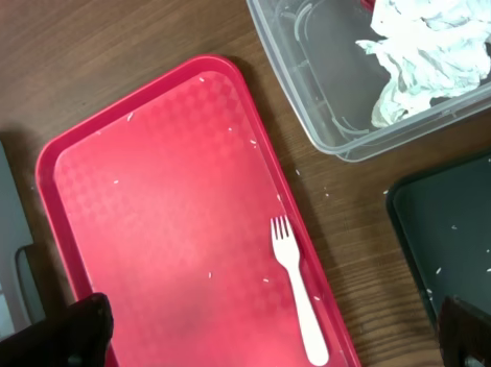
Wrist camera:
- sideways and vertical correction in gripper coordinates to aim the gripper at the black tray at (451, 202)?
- To line the gripper up with the black tray at (451, 202) in its own frame, it should move 6.6 inches right and 3.0 inches down.
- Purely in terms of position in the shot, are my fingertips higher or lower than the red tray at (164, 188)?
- In the shot, the fingertips appear lower than the red tray at (164, 188).
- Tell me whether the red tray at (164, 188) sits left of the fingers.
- yes
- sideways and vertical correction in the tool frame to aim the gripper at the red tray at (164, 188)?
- To line the gripper up with the red tray at (164, 188) in its own frame, it should move 5.1 inches left and 3.7 inches down.
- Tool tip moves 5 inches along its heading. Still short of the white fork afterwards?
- yes
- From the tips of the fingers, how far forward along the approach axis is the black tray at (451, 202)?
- For the fingertips to be even with the black tray at (451, 202), the arm must advance 8.5 inches.
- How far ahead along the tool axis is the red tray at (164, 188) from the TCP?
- For the fingertips to be even with the red tray at (164, 188), the arm must advance 11.3 inches.
